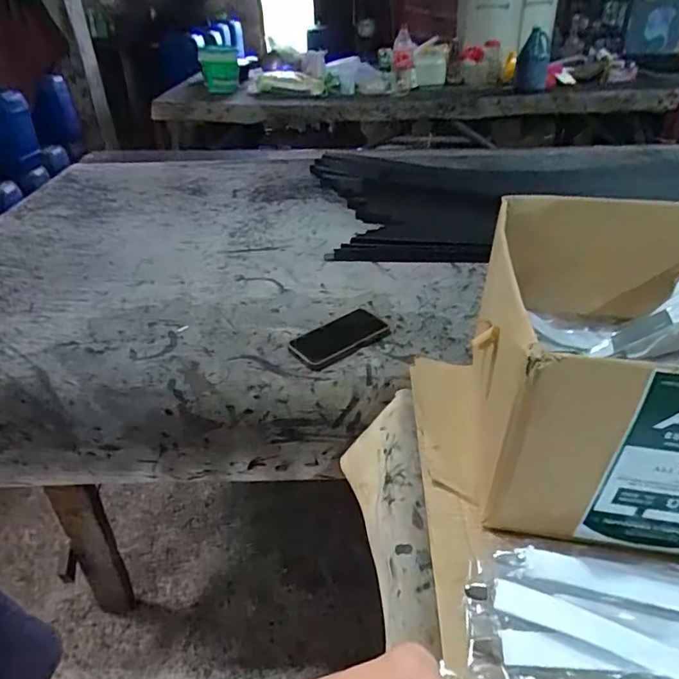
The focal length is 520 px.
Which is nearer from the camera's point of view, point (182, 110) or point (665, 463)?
point (665, 463)

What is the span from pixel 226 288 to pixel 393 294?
0.317 metres

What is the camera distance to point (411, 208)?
48.41 inches

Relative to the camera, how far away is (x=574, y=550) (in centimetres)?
51.3

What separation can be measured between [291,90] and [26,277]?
1.867 m

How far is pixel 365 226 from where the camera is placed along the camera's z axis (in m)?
1.209

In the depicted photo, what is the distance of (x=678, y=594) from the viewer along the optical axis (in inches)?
18.42

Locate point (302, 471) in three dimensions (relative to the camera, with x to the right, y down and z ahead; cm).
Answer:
(-6.0, 21.4, 83.6)

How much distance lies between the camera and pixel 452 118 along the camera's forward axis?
2636 mm

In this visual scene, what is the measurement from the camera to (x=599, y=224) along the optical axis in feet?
2.258

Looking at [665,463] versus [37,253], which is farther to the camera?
[37,253]

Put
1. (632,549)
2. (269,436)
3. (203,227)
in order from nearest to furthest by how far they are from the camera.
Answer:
(632,549) < (269,436) < (203,227)

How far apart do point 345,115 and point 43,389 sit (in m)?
2.297

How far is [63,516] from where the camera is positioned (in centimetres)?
103.2

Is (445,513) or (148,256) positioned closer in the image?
(445,513)

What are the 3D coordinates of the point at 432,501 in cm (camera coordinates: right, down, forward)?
(10.5, 18.3, 58.4)

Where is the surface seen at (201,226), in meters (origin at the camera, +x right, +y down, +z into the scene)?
(-0.327, -0.268, 1.220)

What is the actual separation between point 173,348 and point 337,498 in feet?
2.652

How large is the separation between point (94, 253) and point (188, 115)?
4.835 feet

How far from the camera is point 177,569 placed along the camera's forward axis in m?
1.358

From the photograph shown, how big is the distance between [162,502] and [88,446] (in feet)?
2.558

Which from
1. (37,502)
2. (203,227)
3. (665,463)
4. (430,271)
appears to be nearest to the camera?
(665,463)

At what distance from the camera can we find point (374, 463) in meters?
0.715
